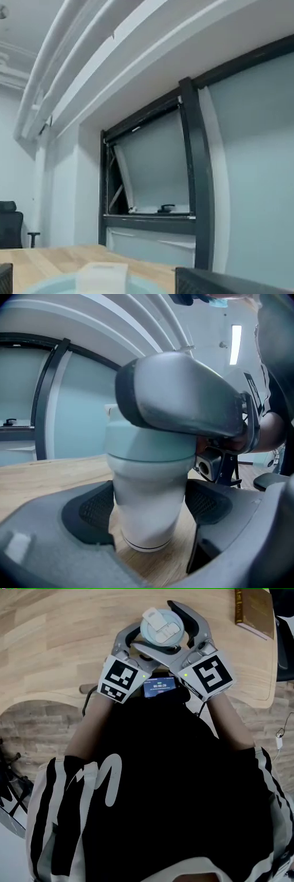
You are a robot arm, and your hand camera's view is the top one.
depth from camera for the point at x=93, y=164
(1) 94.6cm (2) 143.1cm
2
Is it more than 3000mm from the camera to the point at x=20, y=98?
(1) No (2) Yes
1
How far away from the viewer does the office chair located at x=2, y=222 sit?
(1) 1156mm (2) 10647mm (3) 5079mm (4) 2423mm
1
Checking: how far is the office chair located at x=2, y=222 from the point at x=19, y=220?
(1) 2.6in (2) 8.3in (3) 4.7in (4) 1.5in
2
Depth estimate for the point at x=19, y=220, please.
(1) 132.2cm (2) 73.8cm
1
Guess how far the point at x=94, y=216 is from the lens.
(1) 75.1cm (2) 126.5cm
2
